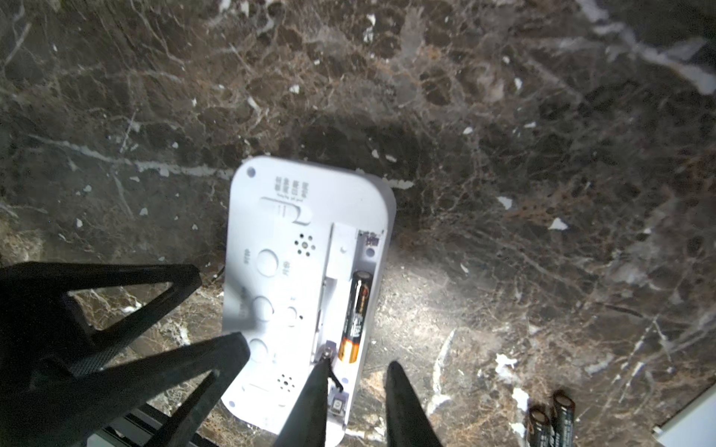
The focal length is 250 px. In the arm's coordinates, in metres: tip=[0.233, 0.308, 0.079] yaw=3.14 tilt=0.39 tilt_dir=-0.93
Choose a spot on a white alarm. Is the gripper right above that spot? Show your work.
White alarm: pixel (311, 216)
Where the gripper would land: (368, 335)
Error right in the picture ≈ -0.025 m
Error up in the picture ≈ 0.053 m
Picture right, in the arm's axes = (cos(yaw), sin(yaw)) = (cos(3.14), sin(3.14)) = (-1.000, 0.002)
Picture up, in the arm's axes = (-sin(yaw), cos(yaw)) = (-0.002, -1.000)
Move = error right × picture right + error up × picture up = -0.025 × (-1.000, 0.002) + 0.053 × (-0.002, -1.000) = (0.025, -0.053) m
Goal = tip + move = (0.233, 0.308) + (0.025, -0.053) = (0.258, 0.255) m
Length of the move = √(0.025² + (-0.053)²) = 0.059 m
Lined up (within 0.02 m)? 0.059 ≥ 0.02, so no
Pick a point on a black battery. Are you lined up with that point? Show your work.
Black battery: pixel (538, 424)
Where the gripper would land: (368, 335)
Error right in the picture ≈ 0.092 m
Error up in the picture ≈ -0.060 m
Picture right, in the arm's axes = (cos(yaw), sin(yaw)) = (cos(3.14), sin(3.14)) = (-1.000, 0.002)
Picture up, in the arm's axes = (-sin(yaw), cos(yaw)) = (-0.002, -1.000)
Move = error right × picture right + error up × picture up = 0.092 × (-1.000, 0.002) + (-0.060) × (-0.002, -1.000) = (-0.092, 0.060) m
Goal = tip + move = (0.233, 0.308) + (-0.092, 0.060) = (0.141, 0.368) m
Length of the move = √((-0.092)² + 0.060²) = 0.110 m
Lined up (within 0.02 m)? 0.110 ≥ 0.02, so no
